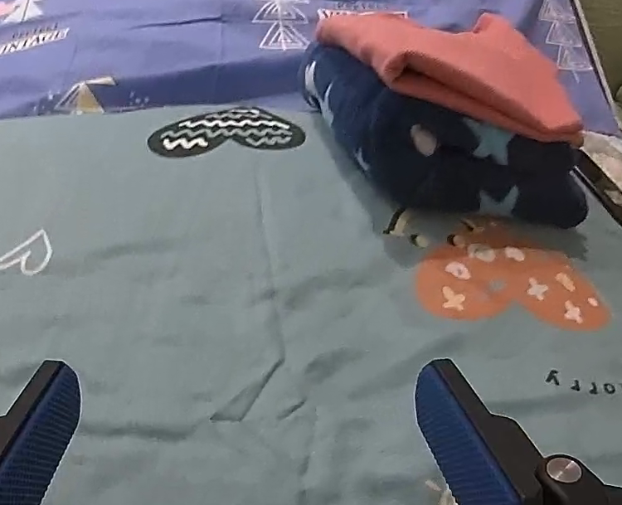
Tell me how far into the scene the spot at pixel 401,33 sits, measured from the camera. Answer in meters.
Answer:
around 0.378 meters
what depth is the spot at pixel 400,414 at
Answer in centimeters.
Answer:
around 24.0 centimeters
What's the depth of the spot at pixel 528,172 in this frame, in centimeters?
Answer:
around 38.3 centimeters
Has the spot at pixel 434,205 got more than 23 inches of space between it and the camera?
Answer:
no
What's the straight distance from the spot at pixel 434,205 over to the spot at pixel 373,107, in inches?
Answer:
around 3.4 inches
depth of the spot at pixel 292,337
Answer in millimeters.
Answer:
around 271 millimeters
